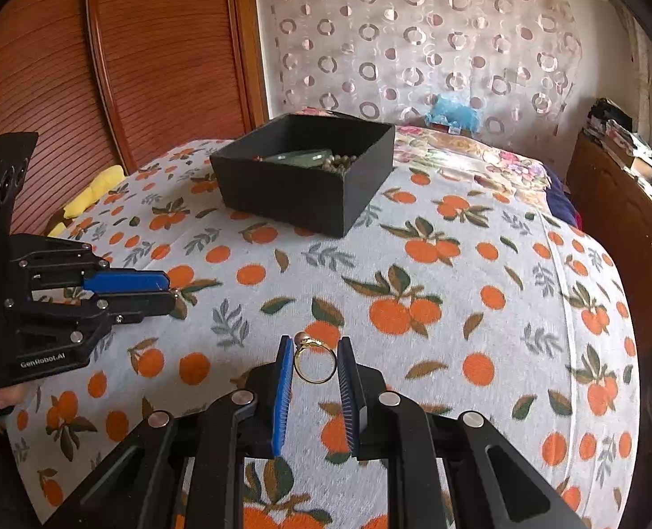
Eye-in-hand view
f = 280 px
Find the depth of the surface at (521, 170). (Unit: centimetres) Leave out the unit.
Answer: 95.8
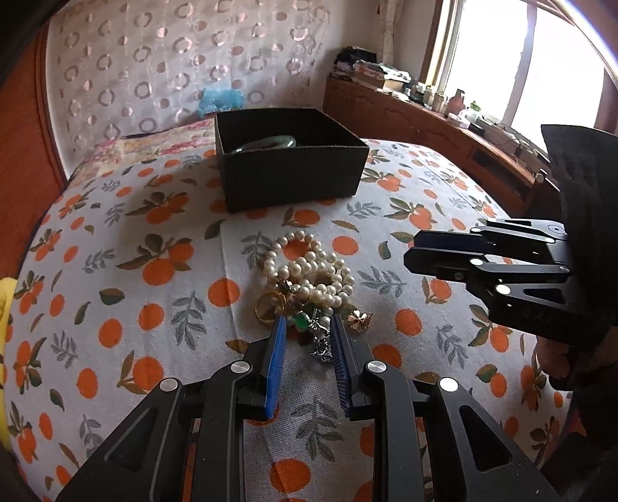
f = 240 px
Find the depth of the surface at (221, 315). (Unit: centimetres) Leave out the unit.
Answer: 13.6
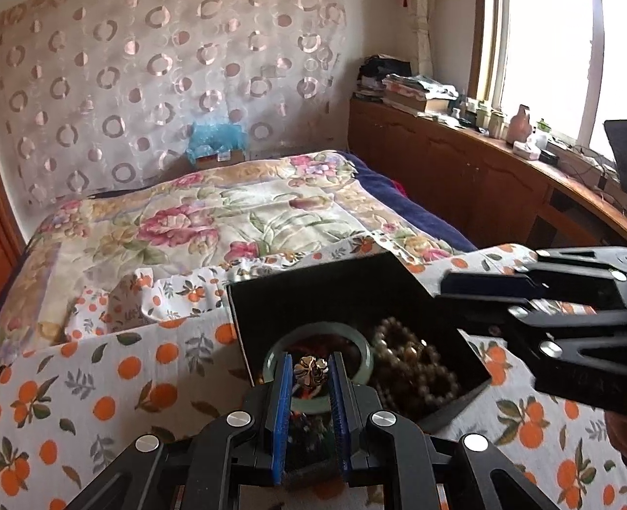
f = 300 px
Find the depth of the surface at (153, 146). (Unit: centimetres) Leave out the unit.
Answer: 160.3
